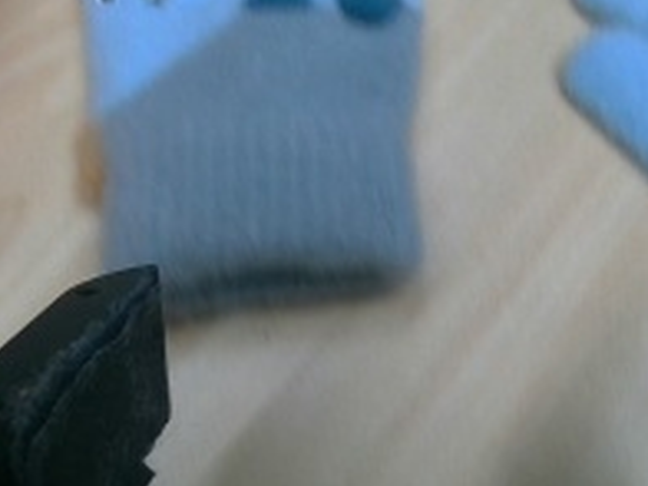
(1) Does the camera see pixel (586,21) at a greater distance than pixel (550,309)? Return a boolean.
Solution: True
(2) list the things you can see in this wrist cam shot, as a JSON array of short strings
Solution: ["grey and blue knit item with a ribbed cuff", "light blue item at the right edge", "black gripper finger", "light wood-look surface"]
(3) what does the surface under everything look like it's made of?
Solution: It looks like light-coloured wood.
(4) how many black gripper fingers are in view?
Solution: There is one, at the lower left.
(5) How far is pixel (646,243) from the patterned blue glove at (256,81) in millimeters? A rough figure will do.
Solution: Best guess: 82 millimetres.
